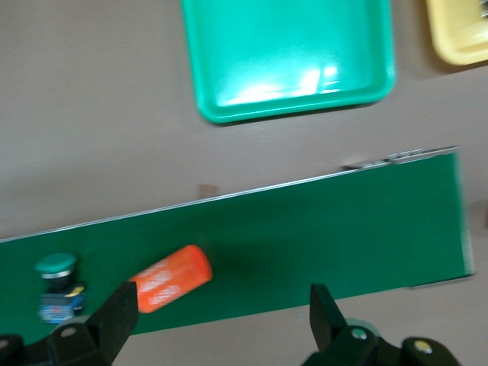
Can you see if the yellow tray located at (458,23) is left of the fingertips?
No
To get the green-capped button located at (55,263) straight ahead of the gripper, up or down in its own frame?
Down
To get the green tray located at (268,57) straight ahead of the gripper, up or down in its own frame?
Up
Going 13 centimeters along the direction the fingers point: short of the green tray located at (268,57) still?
Yes
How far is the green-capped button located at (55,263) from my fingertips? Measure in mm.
290 millimeters
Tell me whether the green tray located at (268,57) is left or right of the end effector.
Right
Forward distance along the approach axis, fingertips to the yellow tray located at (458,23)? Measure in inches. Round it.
9 inches
